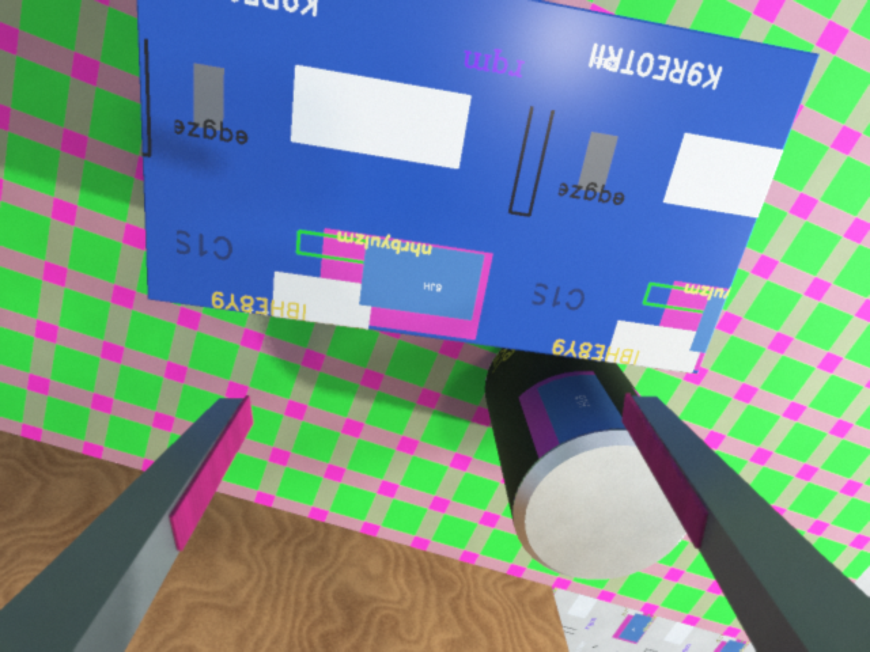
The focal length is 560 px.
Query: How should the TCP move, along its own three axes, to reach the box at [458, 169]? A rough figure will do. Don't use digits.
Result: Right by one centimetre; up by four centimetres; forward by nine centimetres
Query: Right or left: which way to slide the gripper toward the can at [575, 466]?
Result: Right
Query: how much to nudge the hand left or right for the point at [624, 382]
A rough figure will do. Don't use digits.
Result: Right by nine centimetres
Query: how far is the can at [575, 466] off the gripper line vertically in the hand cam
A rough figure will do. Don't use digits.
Result: Down by seven centimetres
Query: how to center the jaws on the point at [639, 266]? left or right, up or down, how much
A rough figure will do. Don't use digits.
Result: Right by seven centimetres; up by zero centimetres
